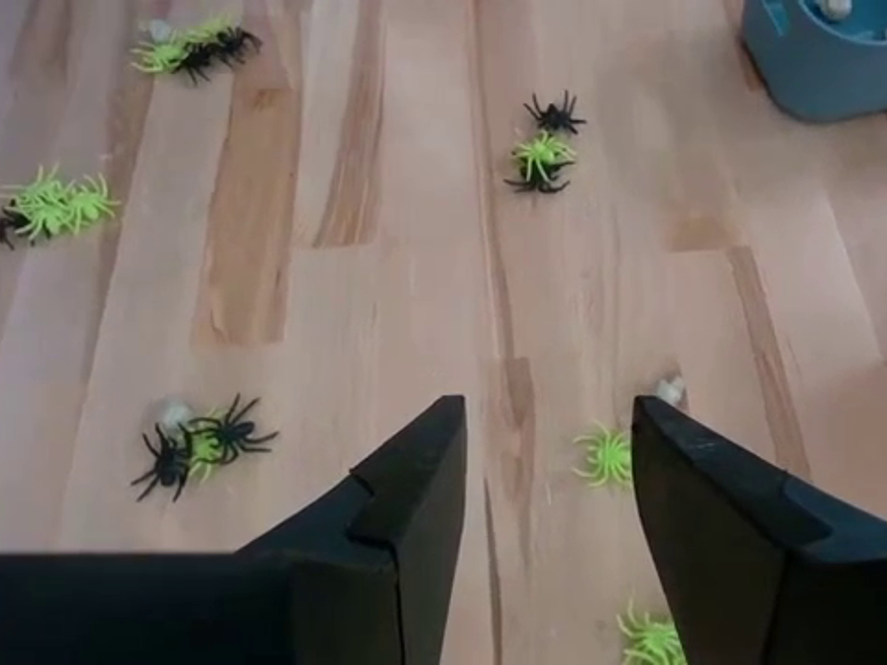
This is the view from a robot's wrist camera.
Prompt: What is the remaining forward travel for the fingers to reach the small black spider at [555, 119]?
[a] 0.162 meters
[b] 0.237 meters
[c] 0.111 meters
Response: b

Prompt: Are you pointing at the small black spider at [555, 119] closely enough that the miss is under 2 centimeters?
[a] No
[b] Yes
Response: a

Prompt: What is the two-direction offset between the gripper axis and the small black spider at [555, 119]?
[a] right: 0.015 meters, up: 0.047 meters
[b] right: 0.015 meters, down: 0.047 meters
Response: a

